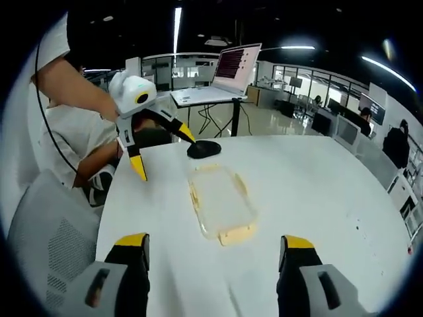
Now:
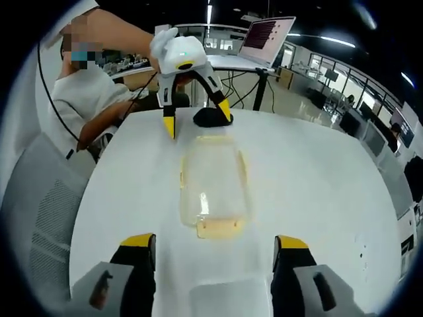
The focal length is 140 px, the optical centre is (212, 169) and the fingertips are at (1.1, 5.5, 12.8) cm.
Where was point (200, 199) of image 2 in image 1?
[214, 215]
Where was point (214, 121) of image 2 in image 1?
[206, 152]
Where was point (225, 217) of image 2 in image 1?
[239, 225]
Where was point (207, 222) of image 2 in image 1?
[228, 232]
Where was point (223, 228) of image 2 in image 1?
[240, 233]
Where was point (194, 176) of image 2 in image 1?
[203, 199]
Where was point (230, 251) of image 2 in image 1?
[250, 250]
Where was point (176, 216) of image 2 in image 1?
[198, 233]
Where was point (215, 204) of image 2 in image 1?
[227, 217]
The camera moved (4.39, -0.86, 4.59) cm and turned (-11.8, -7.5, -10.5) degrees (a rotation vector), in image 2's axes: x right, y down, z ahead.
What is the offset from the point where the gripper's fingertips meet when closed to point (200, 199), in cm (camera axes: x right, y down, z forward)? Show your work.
Same point in image 1: (214, 215)
Lens distortion: small
Without the rotation = (214, 215) rotated by (11.8, 7.5, 10.5) degrees = (226, 186)
Shift in x = 226 - 200 = 26 px
Pixels from centre = 226 - 212 = 14 px
Depth = (focal length * move right - pixels from centre * move ahead) / shift = (140 * 4.39 - 14 * 4.59) / 26 = (614.6 - 64.26) / 26 = 550.34 / 26 = 21.2 cm
Right of the camera ≈ -1.8 cm
Down from the camera ≈ 4.7 cm
From the fingertips = (right, down, depth) - fingertips = (-1.8, 4.7, 21.2) - (1.1, 5.5, 12.8) = (-2.9, -0.8, 8.4) cm
Between the fingers? no
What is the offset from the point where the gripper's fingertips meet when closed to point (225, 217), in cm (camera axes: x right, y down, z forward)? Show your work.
Same point in image 1: (239, 225)
Lens distortion: small
Without the rotation = (239, 225) rotated by (11.8, 7.5, 10.5) degrees = (248, 200)
Shift in x = 248 - 225 = 23 px
Pixels from centre = 248 - 212 = 36 px
Depth = (focal length * move right - pixels from centre * move ahead) / shift = (140 * 4.39 - 36 * 4.59) / 23 = (614.6 - 165.24) / 23 = 449.36 / 23 = 19.5 cm
Right of the camera ≈ 1.9 cm
Down from the camera ≈ 7.2 cm
From the fingertips = (right, down, depth) - fingertips = (1.9, 7.2, 19.5) - (1.1, 5.5, 12.8) = (0.8, 1.7, 6.7) cm
Between the fingers? no
